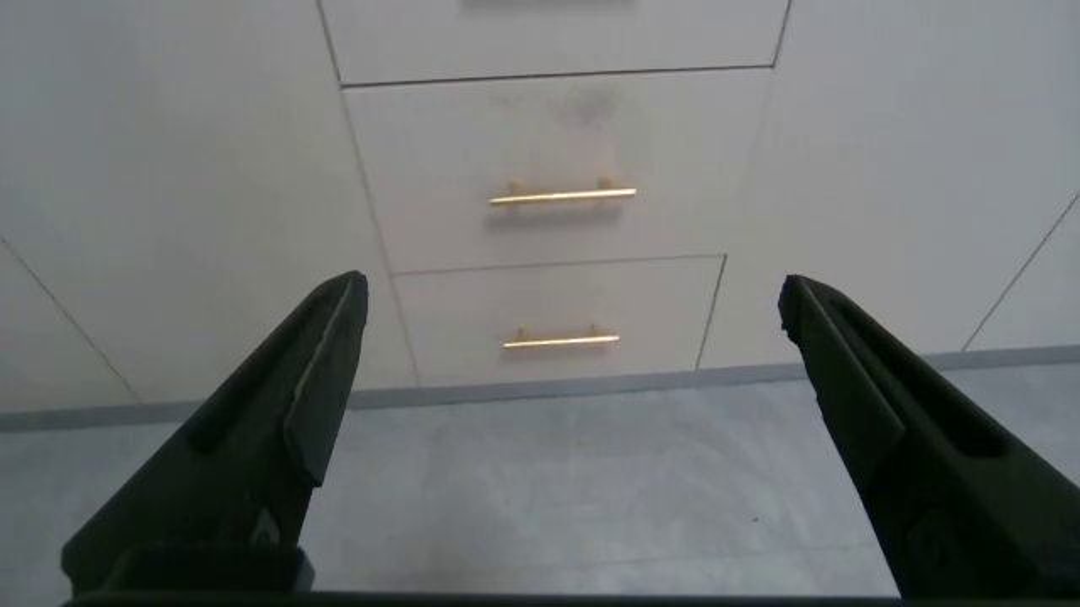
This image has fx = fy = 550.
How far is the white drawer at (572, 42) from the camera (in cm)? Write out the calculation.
Physical size ≈ 40.9 cm
Opposite edges: (333, 42), (777, 42)
Apparent size = 777 - 333 = 444 px
Distance = focal length × physical size / apparent size = 550 × 40.9 / 444 = 50.7 cm
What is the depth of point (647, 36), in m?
0.505
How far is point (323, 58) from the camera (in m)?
0.493
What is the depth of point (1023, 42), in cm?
54.3
